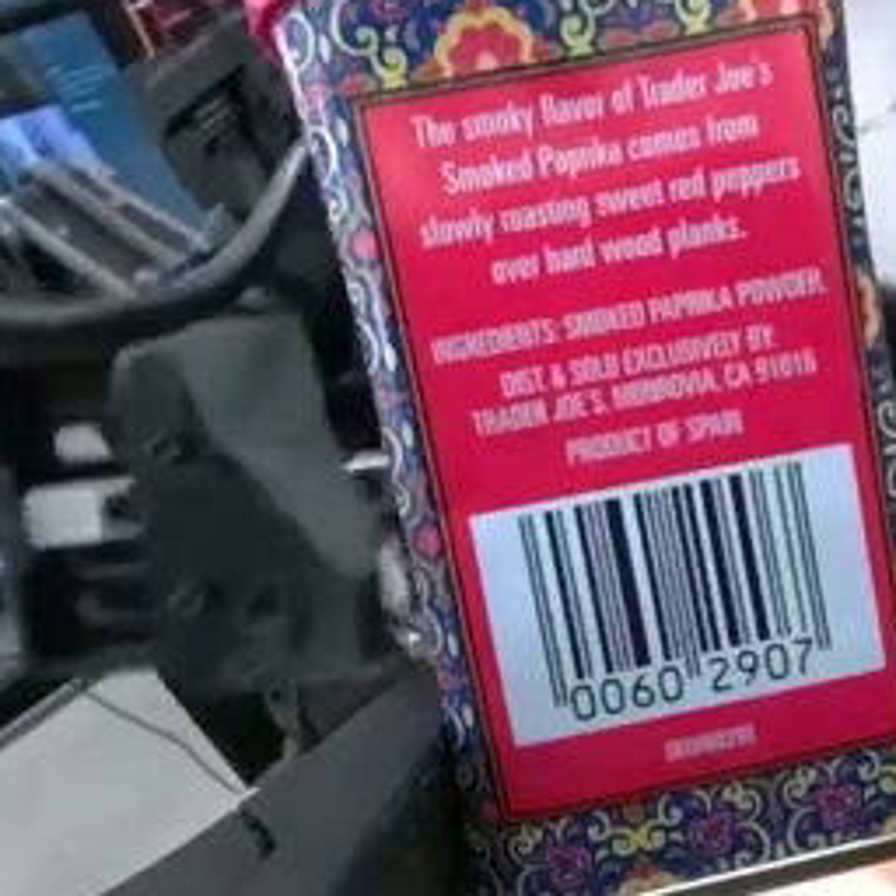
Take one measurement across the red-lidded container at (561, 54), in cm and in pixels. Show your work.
True size ≈ 3.7 cm
Edge pixels: (384, 420), (883, 350)
Size in pixels = √((883 - 384)² + (420 - 350)²) = 504 px
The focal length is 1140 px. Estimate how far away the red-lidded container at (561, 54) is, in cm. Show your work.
Distance = focal length × true size / size in pixels = 1140 × 3.7 / 504 = 8.4 cm
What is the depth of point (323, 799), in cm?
7.6
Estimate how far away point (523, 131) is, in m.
0.081
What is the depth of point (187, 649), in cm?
18.1
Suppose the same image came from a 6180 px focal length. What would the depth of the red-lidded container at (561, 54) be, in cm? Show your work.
Distance = focal length × true size / size in pixels = 6180 × 3.7 / 504 = 45.4 cm
